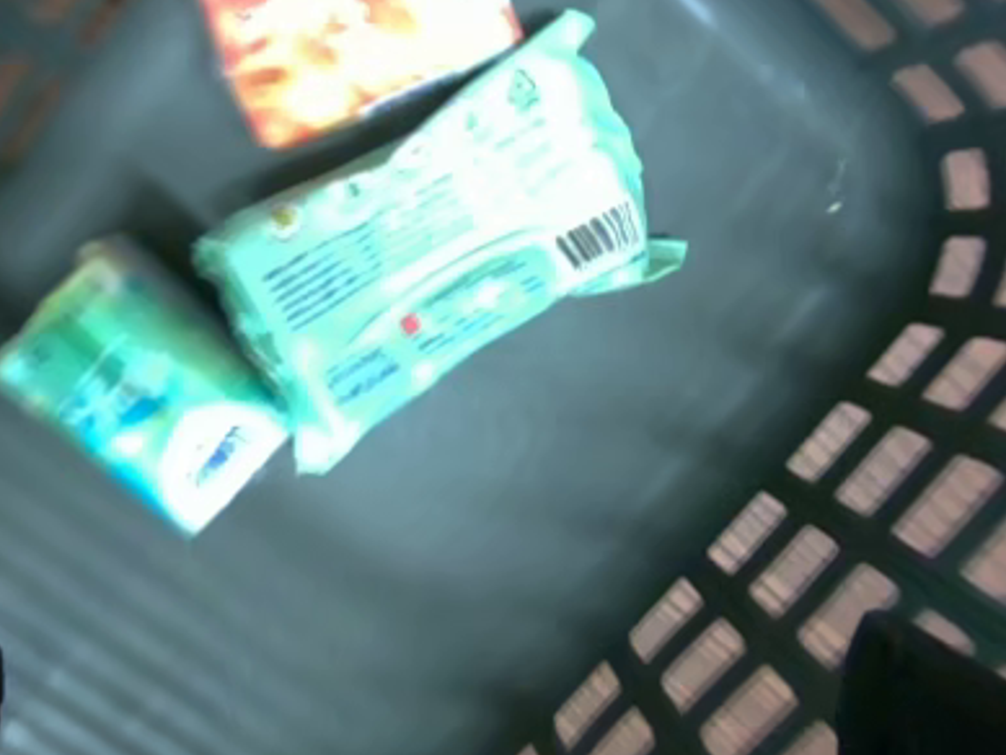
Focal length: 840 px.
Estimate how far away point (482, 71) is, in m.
0.228
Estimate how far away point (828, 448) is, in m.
0.247
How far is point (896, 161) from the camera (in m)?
0.250
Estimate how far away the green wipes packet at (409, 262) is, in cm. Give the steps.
Physical size ≈ 12.4 cm
Opposite edges: (252, 353), (629, 136)
Size in the image = √((629 − 252)² + (353 − 136)²) = 435 px
Depth = focal length × physical size ÷ size in the image = 840 × 12.4 ÷ 435 = 23.9 cm
